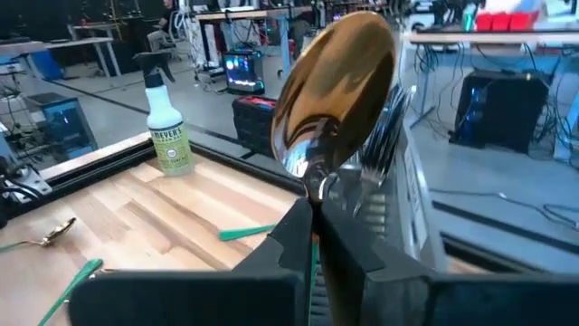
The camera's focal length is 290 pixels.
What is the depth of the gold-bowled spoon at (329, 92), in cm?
10.7
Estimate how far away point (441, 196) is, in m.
1.626
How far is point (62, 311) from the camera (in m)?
0.359
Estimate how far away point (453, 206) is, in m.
1.550
